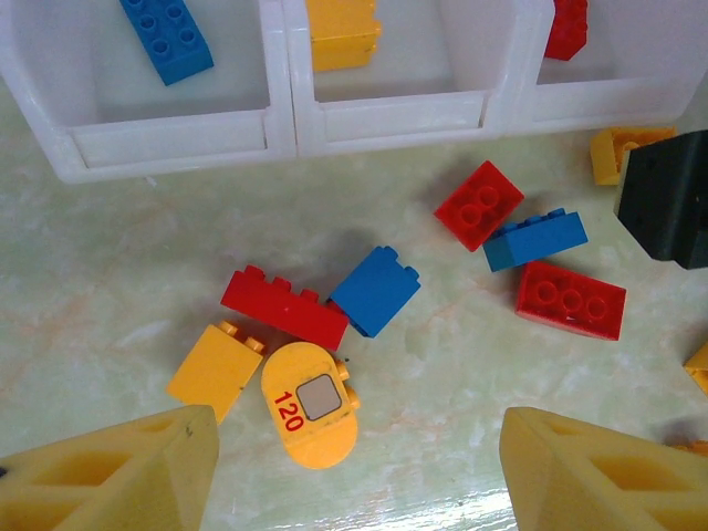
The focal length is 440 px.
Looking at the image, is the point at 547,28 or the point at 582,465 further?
the point at 547,28

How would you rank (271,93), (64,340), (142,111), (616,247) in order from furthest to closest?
(616,247)
(142,111)
(64,340)
(271,93)

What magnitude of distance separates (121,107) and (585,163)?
0.298m

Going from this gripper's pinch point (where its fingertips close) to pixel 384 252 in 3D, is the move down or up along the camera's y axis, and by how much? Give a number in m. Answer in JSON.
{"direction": "up", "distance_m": 0.036}

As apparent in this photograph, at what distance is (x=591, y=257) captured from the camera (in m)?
0.282

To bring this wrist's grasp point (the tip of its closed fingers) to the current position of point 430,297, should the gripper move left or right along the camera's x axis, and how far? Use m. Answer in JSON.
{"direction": "right", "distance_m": 0.046}

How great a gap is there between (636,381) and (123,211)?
0.330 meters

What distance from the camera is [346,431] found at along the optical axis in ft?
0.709

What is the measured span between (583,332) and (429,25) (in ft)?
0.719

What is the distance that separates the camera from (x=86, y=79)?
24.2 centimetres

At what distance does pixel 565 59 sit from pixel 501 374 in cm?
21.7

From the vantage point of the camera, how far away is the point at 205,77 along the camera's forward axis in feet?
0.865

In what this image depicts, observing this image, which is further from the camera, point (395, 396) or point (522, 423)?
point (395, 396)

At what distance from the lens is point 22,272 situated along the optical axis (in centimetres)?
23.6

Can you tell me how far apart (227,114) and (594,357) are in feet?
0.853

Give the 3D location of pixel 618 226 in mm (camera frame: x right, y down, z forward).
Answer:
(177, -26, 288)

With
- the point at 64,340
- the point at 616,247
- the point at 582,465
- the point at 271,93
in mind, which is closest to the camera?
the point at 582,465

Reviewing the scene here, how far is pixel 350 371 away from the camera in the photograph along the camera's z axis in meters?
0.251

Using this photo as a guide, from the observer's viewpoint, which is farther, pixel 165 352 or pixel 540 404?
pixel 540 404

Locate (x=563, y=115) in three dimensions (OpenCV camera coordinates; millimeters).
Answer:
(123, -88, 254)

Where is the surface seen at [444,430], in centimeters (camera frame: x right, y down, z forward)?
(5.3, 9.7, 25.3)

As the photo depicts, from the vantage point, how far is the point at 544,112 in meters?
0.250

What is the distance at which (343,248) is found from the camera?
26.2cm

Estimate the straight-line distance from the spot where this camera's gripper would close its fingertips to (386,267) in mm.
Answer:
140

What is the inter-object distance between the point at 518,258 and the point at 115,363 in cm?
23.0

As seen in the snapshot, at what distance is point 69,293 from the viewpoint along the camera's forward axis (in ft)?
0.780

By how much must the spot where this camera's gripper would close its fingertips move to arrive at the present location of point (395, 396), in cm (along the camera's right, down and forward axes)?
(2.3, 4.7, 15.8)
